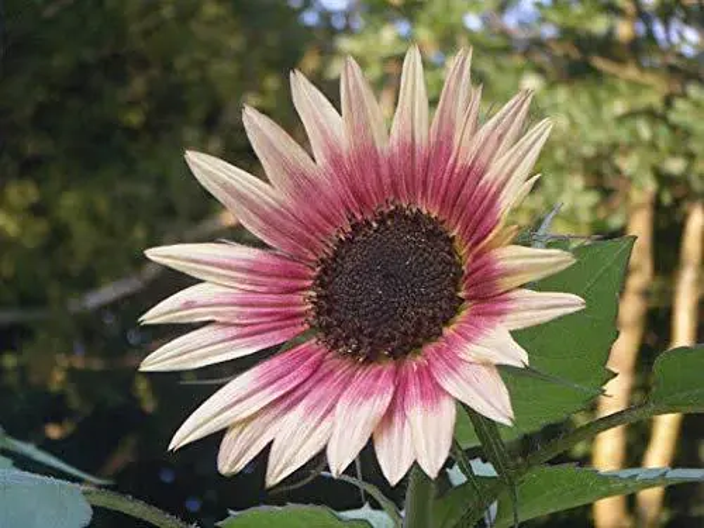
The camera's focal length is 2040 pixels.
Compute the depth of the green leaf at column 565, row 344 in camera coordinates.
Close to 62.3 cm.
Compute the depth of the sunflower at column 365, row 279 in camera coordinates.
Close to 63.7 cm.
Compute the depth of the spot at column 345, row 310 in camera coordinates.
Close to 62.9 cm.
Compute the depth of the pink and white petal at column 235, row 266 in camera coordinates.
Close to 62.6 cm.
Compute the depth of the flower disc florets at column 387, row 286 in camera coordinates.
Close to 63.5 cm.
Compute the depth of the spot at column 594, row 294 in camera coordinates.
Close to 63.0 cm.
